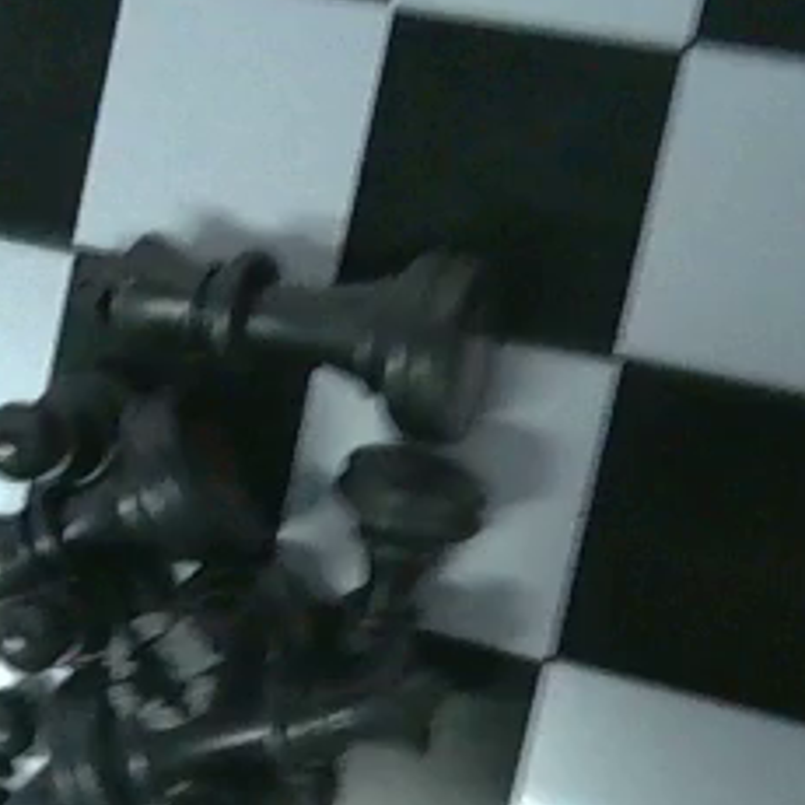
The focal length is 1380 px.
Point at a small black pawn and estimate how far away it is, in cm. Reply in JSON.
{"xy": [407, 334], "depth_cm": 13.0}
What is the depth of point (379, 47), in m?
0.148
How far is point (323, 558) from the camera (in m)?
0.151
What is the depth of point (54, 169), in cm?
15.9
